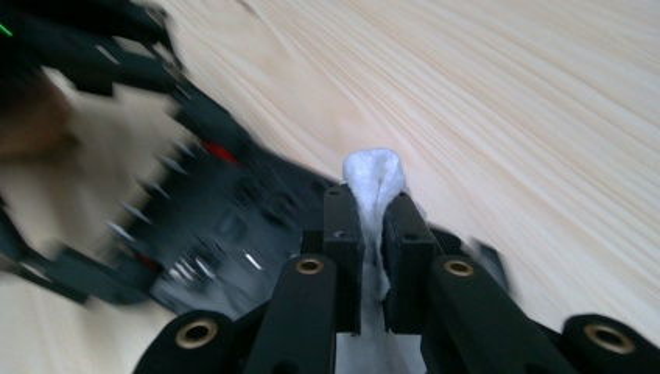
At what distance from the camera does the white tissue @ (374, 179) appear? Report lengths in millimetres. ~91 millimeters
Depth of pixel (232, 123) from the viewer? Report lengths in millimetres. ~141 millimeters
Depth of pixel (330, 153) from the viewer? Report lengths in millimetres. ~178 millimeters
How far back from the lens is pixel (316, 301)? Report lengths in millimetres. ~59 millimeters
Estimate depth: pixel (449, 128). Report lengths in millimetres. ~179 millimeters
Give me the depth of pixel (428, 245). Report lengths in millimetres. ~72 millimeters
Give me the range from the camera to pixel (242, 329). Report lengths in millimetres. ~60 millimeters
